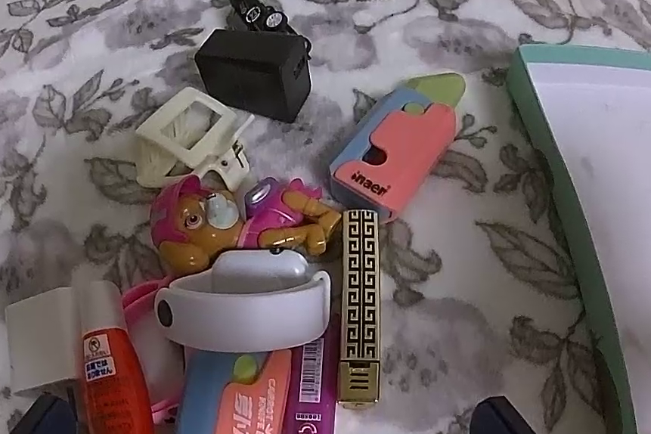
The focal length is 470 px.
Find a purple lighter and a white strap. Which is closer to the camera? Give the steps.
Purple lighter: at (309, 428), depth: about 17.0 cm
White strap: at (243, 311), depth: about 14.9 cm
Comparison: 14.9 < 17.0
Answer: white strap
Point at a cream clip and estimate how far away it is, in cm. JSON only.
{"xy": [185, 141], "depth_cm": 21.0}
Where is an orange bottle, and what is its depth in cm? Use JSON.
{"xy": [116, 391], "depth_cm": 16.2}
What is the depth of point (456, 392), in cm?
17.7
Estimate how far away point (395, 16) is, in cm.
25.8
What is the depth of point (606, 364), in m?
0.156
